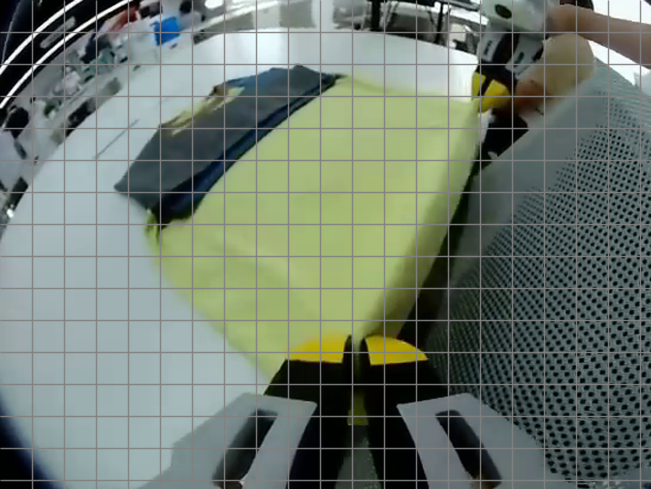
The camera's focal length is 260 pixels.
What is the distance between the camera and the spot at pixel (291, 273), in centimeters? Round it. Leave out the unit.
16
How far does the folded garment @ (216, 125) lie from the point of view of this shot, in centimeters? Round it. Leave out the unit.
28
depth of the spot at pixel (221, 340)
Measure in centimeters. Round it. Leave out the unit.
15
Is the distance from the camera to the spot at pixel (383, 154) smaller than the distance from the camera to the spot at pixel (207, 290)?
No
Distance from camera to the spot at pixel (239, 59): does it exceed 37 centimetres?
Yes
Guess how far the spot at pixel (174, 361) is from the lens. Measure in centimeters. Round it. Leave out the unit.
14
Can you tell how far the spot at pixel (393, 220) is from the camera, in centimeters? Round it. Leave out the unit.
17
